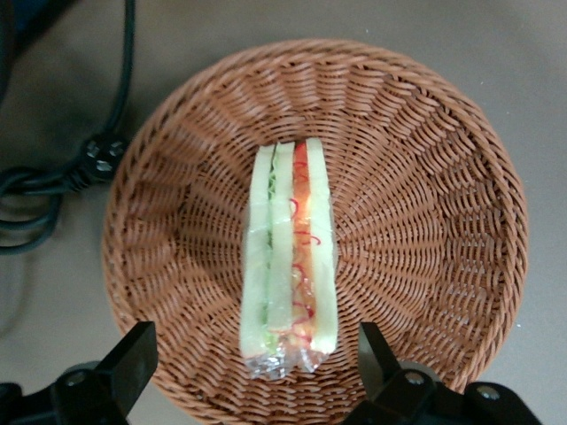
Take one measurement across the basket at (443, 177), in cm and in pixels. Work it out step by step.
Real size: about 29.0 cm
Edges: (104, 231), (527, 231)
Size in pixels = 527 - 104 = 423 px
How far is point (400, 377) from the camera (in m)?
0.105
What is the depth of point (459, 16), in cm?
27.1
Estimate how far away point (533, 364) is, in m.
0.313
